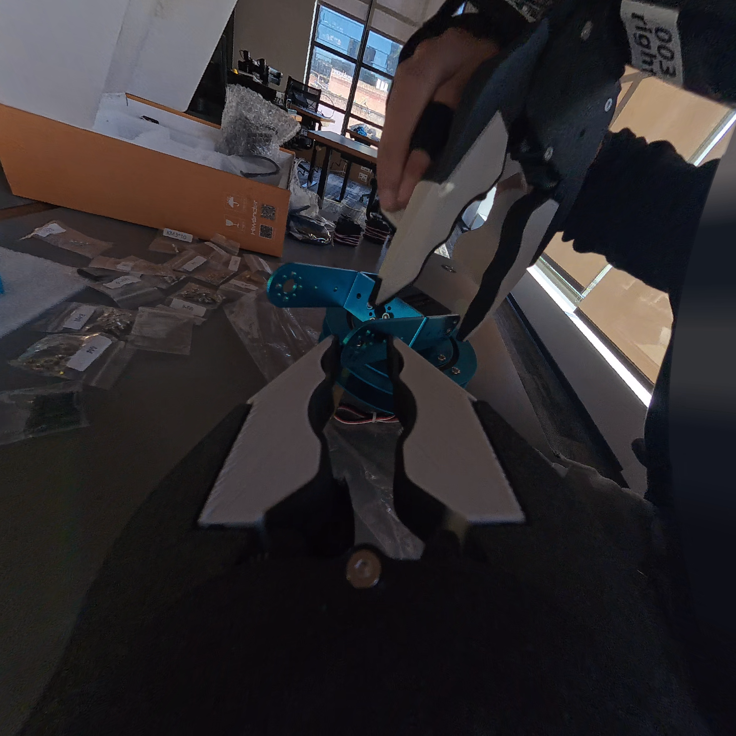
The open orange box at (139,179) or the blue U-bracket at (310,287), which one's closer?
Should be the blue U-bracket.

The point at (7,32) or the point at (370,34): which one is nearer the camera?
Looks like the point at (7,32).

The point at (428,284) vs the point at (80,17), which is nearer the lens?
The point at (80,17), by the look of it.

